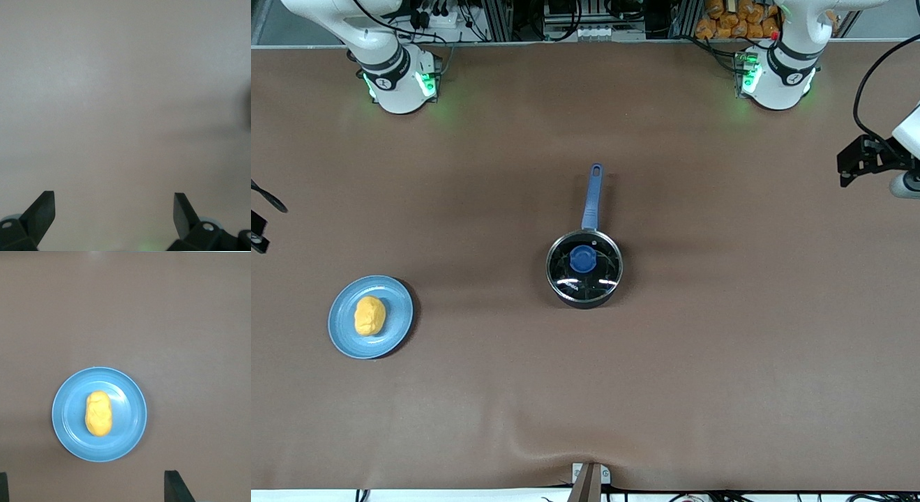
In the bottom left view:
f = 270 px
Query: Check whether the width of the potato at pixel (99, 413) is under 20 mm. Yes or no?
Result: no
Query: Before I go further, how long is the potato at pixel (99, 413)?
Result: roughly 90 mm
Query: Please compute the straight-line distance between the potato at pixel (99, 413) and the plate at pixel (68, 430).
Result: roughly 92 mm
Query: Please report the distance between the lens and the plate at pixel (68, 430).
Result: roughly 561 mm
